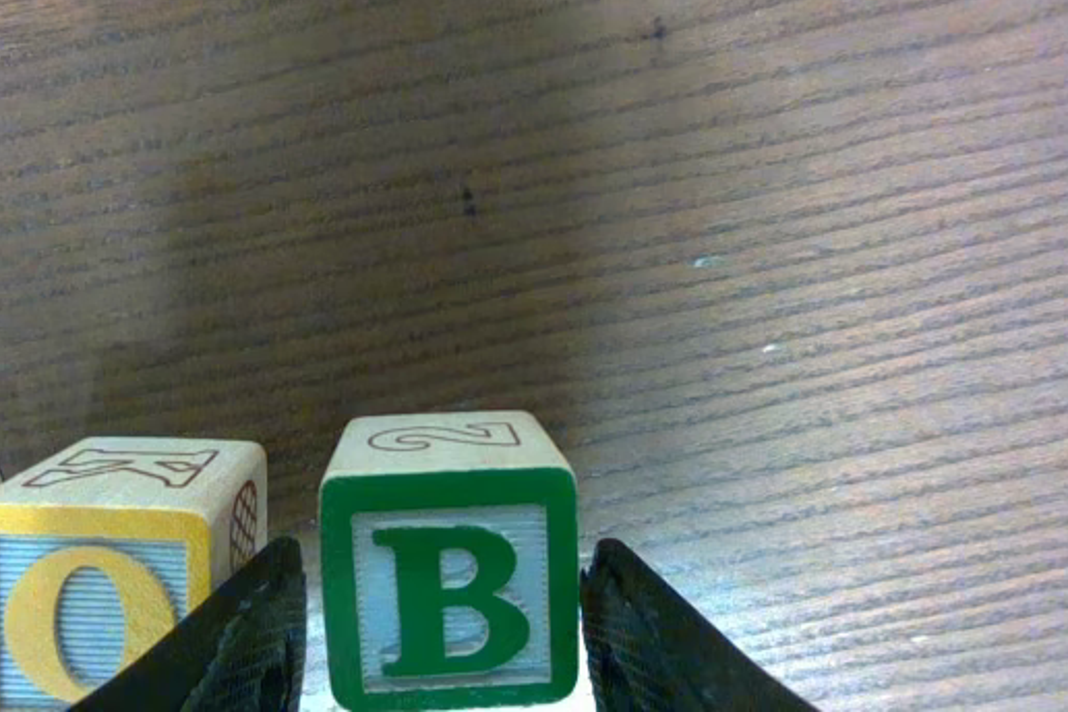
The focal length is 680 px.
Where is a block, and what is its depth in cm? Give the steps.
Location: (450, 487)
Edge pixels: (321, 564), (576, 557)
Apparent size = √((576 - 321)² + (564 - 557)²) = 255 px
Real size ≈ 2.9 cm
Depth = focal length · real size / apparent size = 680 · 2.9 / 255 = 7.7 cm
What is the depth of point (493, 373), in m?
0.107
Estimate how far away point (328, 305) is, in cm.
10.5
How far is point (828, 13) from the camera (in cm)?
10.2
